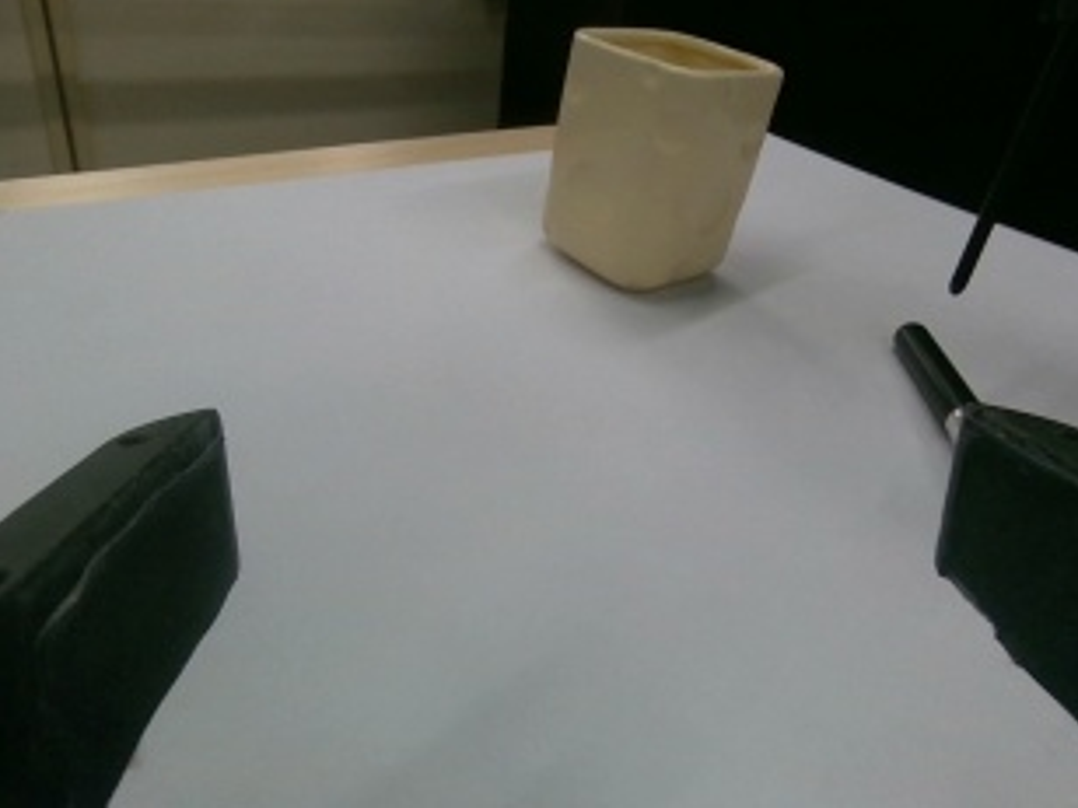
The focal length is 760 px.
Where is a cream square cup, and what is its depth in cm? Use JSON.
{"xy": [666, 96], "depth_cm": 32.2}
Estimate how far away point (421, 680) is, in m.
0.19
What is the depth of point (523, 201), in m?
0.46
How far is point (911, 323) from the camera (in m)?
0.37
